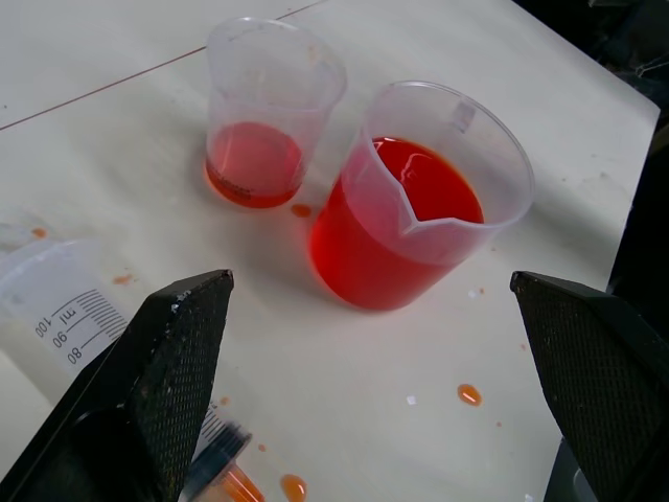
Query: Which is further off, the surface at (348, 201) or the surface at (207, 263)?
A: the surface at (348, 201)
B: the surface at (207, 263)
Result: B: the surface at (207, 263)
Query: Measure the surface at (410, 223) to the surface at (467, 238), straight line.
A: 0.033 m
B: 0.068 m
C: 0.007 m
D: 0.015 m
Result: A: 0.033 m
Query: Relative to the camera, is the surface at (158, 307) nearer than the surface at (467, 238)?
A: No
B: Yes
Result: B: Yes
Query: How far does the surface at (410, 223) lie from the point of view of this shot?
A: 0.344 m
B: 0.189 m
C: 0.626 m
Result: B: 0.189 m
